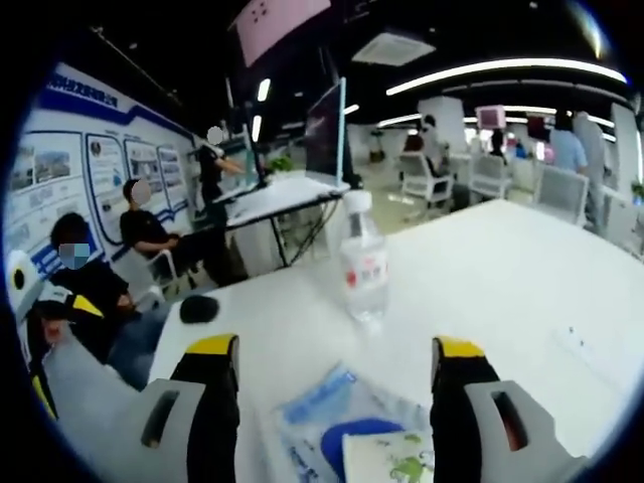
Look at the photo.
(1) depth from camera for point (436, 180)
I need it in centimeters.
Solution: Approximately 205.4 cm.
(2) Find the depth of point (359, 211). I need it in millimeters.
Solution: Looks like 232 mm.
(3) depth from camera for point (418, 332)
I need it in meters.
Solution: Around 0.252 m.
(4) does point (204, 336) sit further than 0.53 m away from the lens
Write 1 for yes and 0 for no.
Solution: 0
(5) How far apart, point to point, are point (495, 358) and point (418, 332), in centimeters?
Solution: 11.6 cm
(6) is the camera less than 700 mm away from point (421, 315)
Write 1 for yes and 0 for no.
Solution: 1
